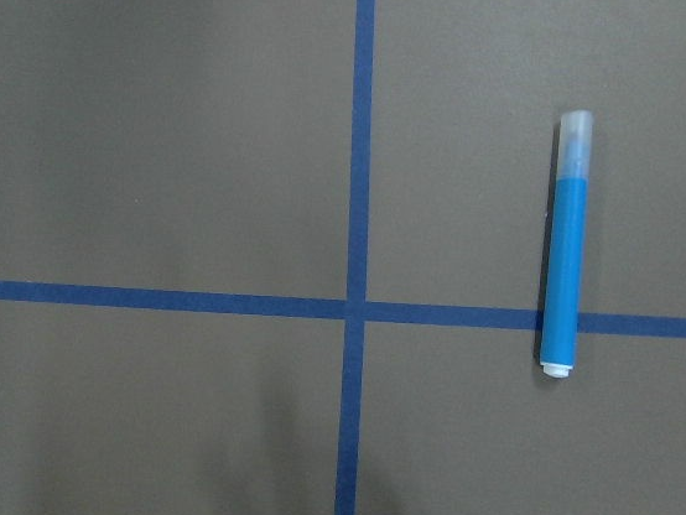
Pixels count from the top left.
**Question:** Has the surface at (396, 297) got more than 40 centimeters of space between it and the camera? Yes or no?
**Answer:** no

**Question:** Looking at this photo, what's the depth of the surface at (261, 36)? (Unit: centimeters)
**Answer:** 31.2 centimeters

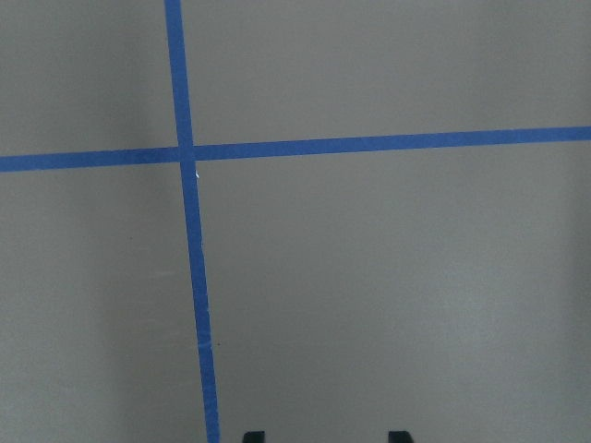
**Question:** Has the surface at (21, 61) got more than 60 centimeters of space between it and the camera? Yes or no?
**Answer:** no

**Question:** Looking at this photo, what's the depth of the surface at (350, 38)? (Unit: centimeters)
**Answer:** 28.6 centimeters

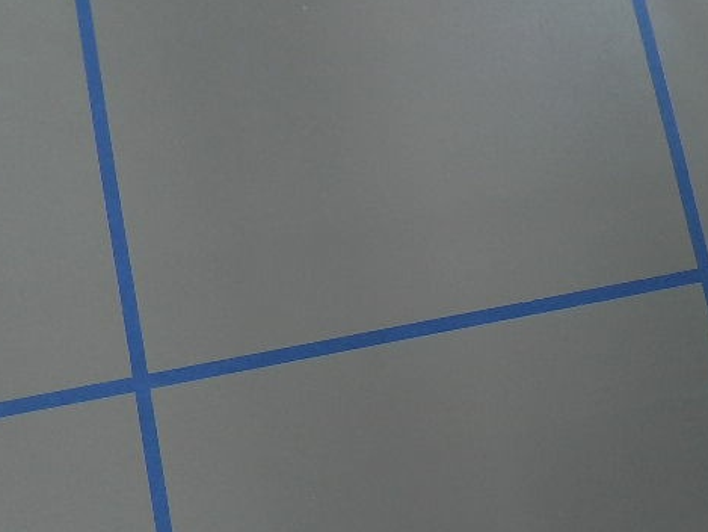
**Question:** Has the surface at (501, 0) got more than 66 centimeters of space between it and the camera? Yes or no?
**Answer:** no

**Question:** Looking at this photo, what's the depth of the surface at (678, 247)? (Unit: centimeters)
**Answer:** 49.8 centimeters

